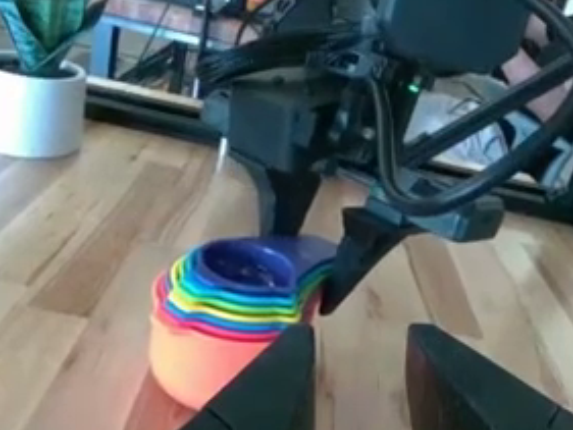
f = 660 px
The Euclidean distance from the surface at <457, 235> to the surface at <361, 215> measures 5.3 cm.
The distance from the camera to the surface at <278, 106> comes out to 30.3 cm.
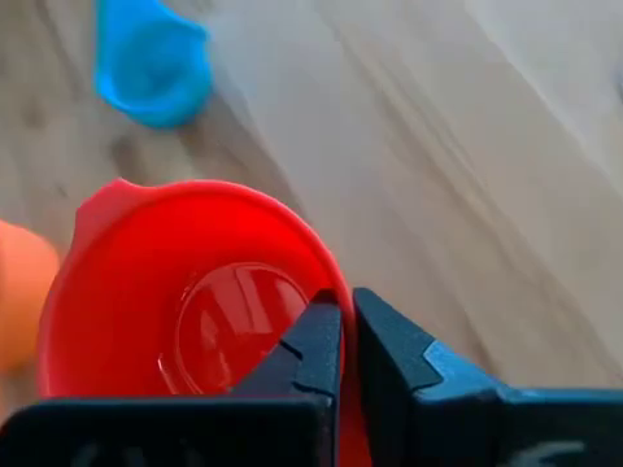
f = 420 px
The Euclidean distance from the surface at <7, 21> to the surface at <426, 291> measures 34.1 cm.
The distance from the camera to the surface at <513, 402> comes out to 3.6 cm.
